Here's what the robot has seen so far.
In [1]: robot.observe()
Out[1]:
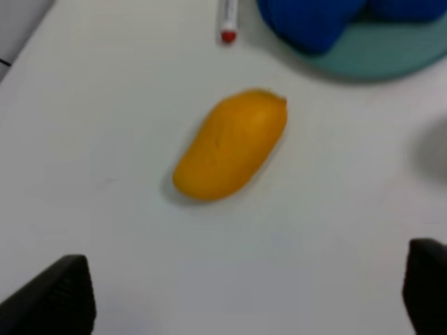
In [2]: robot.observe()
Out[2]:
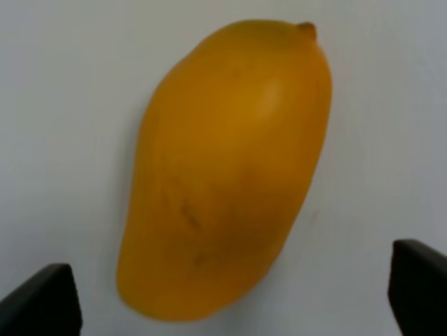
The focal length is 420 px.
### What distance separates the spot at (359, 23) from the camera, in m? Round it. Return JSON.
{"estimate_m": 0.17}

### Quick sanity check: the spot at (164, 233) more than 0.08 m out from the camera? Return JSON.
{"estimate": true}

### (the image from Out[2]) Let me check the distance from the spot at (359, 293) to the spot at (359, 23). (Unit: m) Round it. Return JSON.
{"estimate_m": 0.12}

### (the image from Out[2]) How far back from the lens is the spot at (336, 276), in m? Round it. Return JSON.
{"estimate_m": 0.20}

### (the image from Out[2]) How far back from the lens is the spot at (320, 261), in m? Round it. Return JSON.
{"estimate_m": 0.20}

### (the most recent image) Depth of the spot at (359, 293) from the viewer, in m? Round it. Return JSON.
{"estimate_m": 0.20}

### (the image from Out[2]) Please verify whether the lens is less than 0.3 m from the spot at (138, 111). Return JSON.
{"estimate": true}

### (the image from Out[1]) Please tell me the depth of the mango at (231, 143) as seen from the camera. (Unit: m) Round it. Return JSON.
{"estimate_m": 0.35}

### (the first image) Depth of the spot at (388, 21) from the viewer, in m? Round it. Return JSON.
{"estimate_m": 0.39}

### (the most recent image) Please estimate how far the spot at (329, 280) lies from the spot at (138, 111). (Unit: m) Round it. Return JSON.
{"estimate_m": 0.12}

